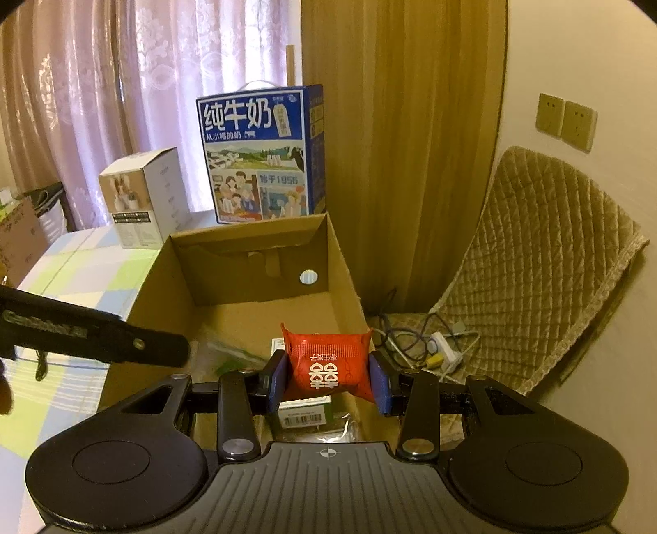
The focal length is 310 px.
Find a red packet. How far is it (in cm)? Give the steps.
Position in the image: (329, 362)
Endpoints: (326, 395), (328, 334)
Apparent span = √((328 − 326)² + (395 − 334)²) = 61 px
Physical span ≈ 2.8 cm
Distance from the camera = focal length × physical span ÷ apparent span = 310 × 2.8 ÷ 61 = 14.2 cm
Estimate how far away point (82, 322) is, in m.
0.094
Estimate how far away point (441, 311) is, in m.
0.874
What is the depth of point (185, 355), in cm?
13.7
